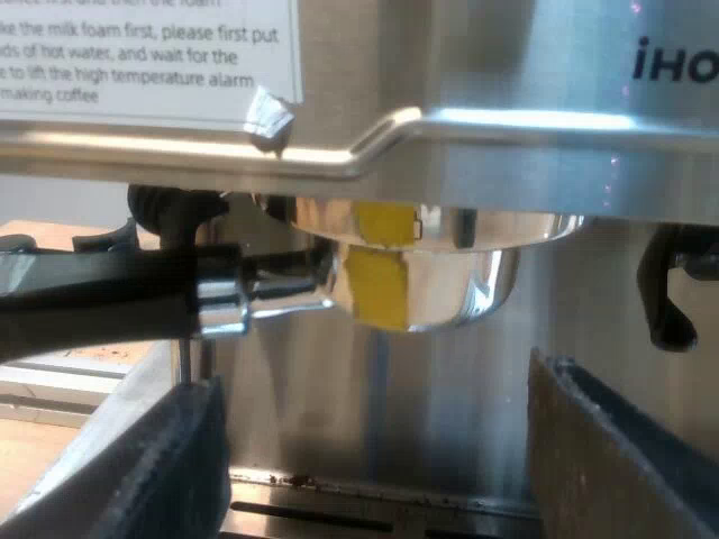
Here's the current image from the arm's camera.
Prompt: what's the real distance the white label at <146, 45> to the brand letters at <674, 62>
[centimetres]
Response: 8.6 centimeters

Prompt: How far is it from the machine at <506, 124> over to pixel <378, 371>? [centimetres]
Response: 17.1 centimeters

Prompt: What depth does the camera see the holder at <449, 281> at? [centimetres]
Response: 16.2 centimeters

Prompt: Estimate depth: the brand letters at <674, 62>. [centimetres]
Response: 10.6 centimeters

